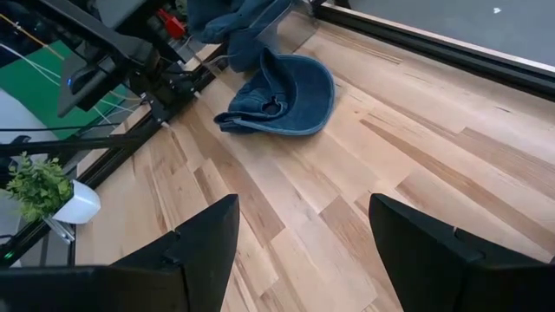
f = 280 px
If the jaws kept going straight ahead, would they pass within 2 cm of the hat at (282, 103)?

No.

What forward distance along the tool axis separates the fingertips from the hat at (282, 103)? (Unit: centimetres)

39.6

